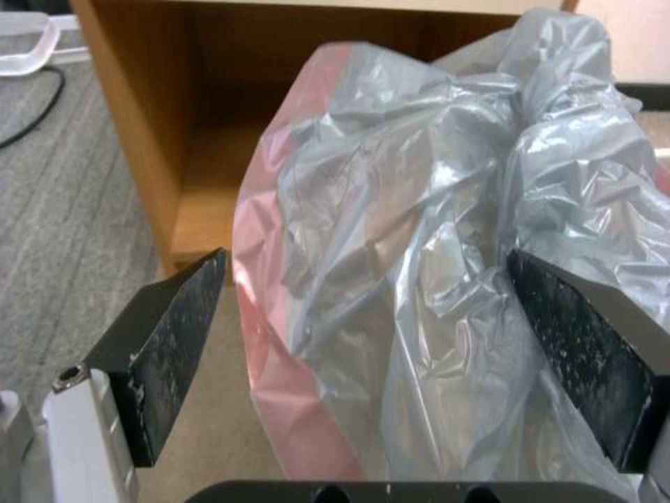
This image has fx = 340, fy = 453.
- From the viewpoint of this shot, is the spot at x=112, y=54 under 0.2m away? (yes/no)
- No.
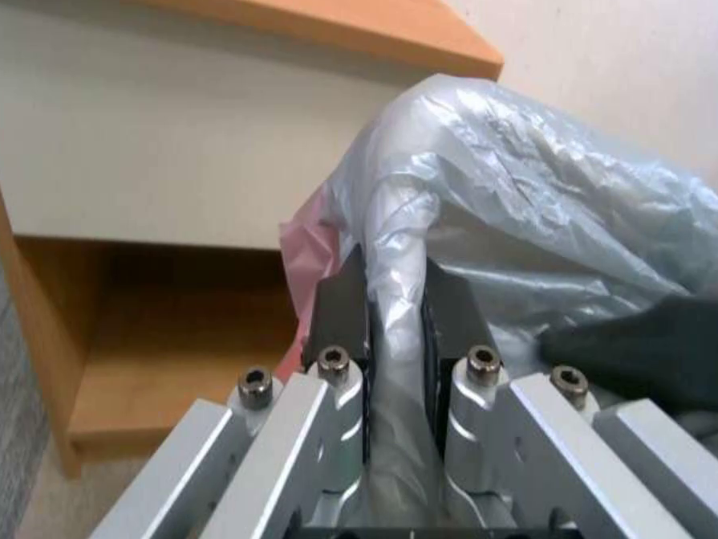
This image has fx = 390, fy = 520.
- From the viewpoint of this shot, is the spot at x=285, y=62 under 0.7m away? (yes/no)
- Yes.
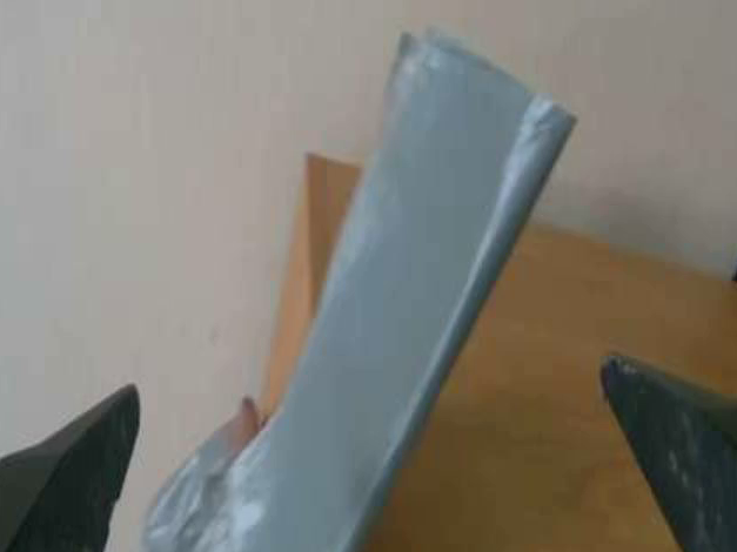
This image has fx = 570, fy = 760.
- From the viewpoint of this shot, is the spot at x=670, y=34 under 0.8m away? (yes/no)
- Yes.
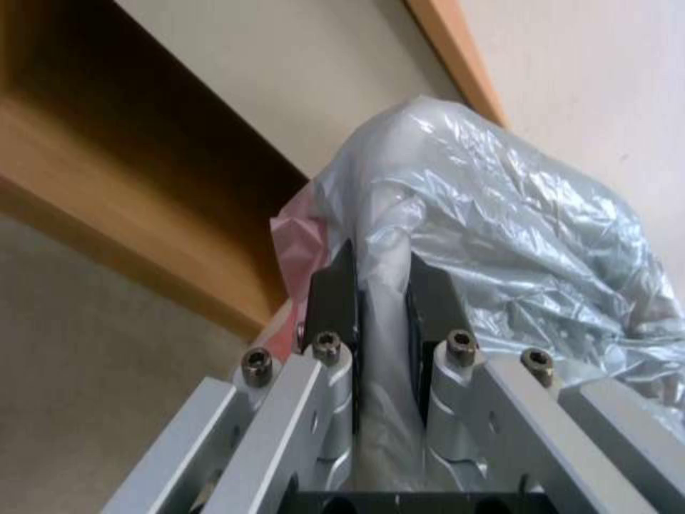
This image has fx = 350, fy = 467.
- From the viewpoint of this shot, is the spot at x=63, y=166 under 0.9m away? (yes/no)
- Yes.
